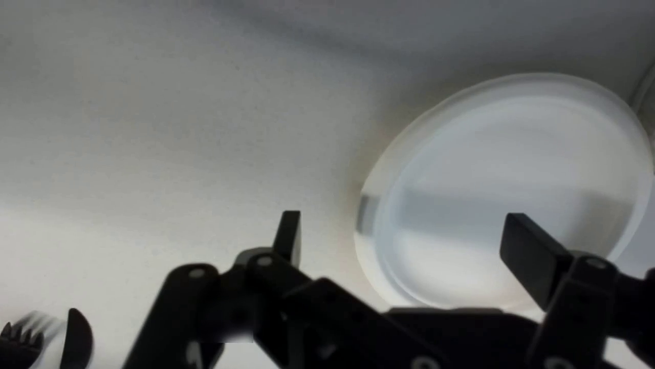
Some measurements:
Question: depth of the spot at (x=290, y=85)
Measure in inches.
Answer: 6.5 inches.

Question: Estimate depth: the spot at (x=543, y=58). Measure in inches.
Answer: 6.5 inches.

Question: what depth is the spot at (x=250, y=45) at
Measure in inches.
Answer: 6.1 inches.

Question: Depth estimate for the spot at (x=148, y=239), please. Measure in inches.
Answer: 7.8 inches.

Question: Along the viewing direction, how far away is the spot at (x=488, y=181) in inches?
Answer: 7.6 inches.

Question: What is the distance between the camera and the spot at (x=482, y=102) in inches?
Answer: 6.6 inches.

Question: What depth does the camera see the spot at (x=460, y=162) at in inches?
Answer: 7.4 inches.

